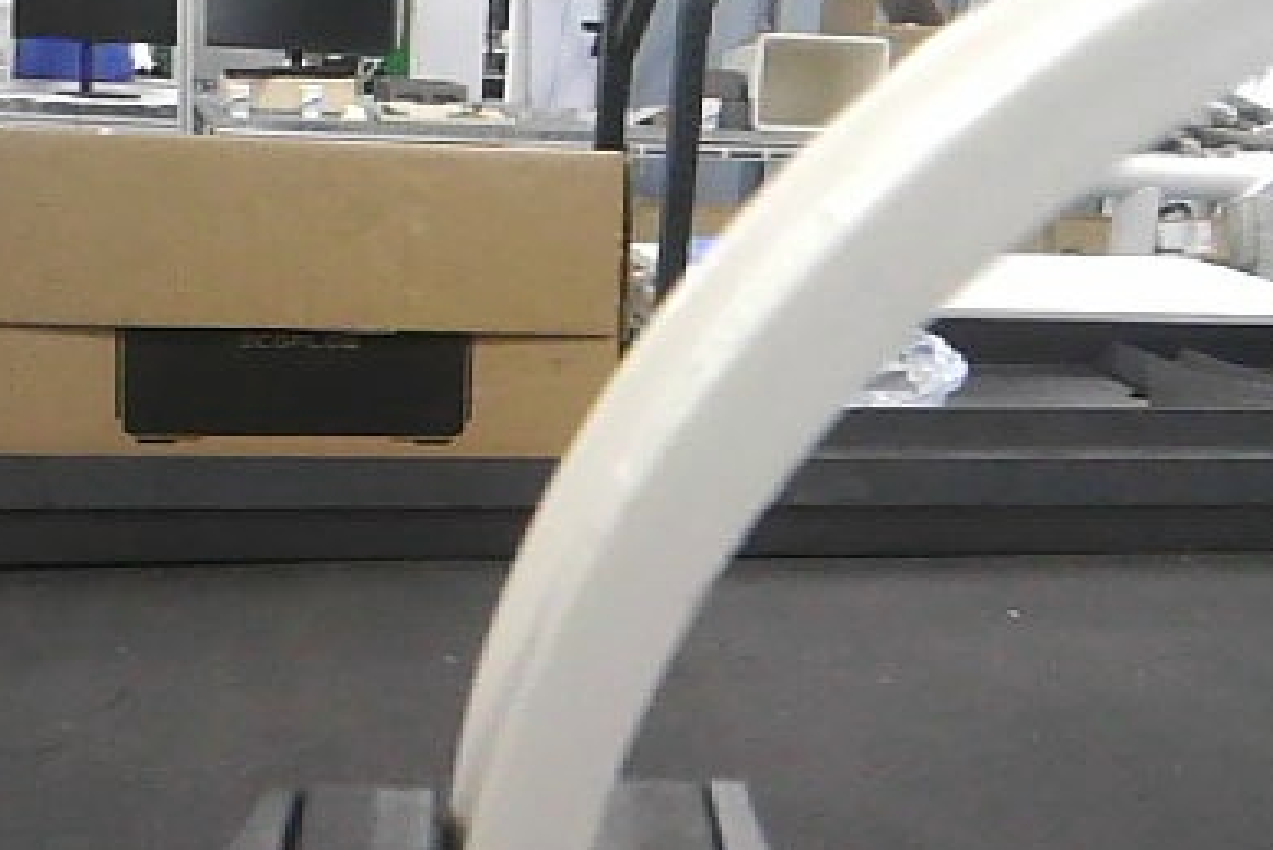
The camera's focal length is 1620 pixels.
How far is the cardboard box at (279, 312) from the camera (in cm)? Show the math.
True size ≈ 20.7 cm
Endpoints: (278, 452), (282, 140)
Apparent size = √((282 − 278)² + (452 − 140)²) = 312 px
Distance from the camera = focal length × true size ÷ apparent size = 1620 × 20.7 ÷ 312 = 107.5 cm
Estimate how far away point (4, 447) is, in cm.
105.4
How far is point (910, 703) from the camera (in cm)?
94.0
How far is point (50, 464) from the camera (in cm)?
103.6
